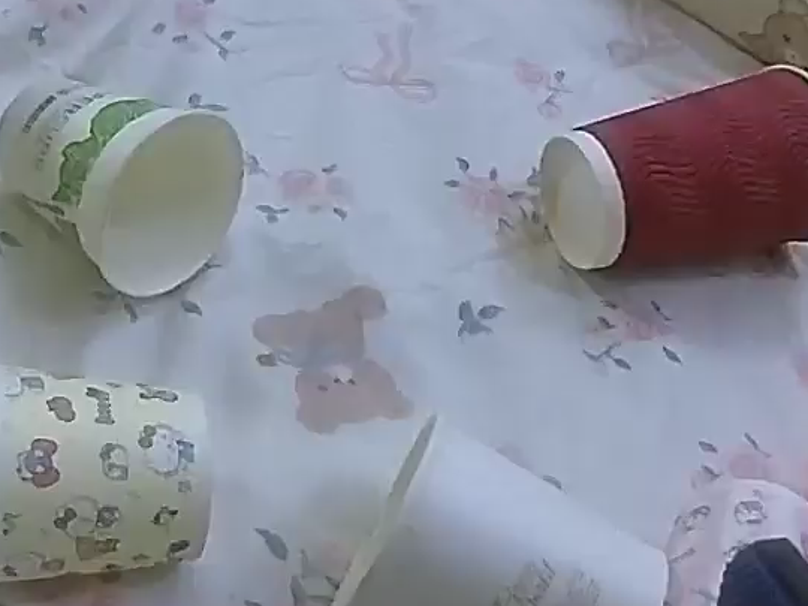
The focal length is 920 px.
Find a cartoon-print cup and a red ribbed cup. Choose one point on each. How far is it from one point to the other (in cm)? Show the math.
Cartoon-print cup: at (83, 479), depth ≈ 24.0 cm
Red ribbed cup: at (712, 174), depth ≈ 36.5 cm
Difference in the image plane ≈ 25.0 cm
Depth difference = 36.5 − 24.0 = 12.5 cm
Distance = √(difference in the image plane² + depth difference²) = √(25.0² + 12.5²) = 28.0 cm
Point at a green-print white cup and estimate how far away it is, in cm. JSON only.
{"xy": [118, 195], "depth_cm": 31.8}
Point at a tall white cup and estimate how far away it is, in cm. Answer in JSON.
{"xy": [507, 593], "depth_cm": 23.1}
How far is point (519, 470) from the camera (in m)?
0.257
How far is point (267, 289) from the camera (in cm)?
36.1
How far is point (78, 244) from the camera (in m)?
0.335
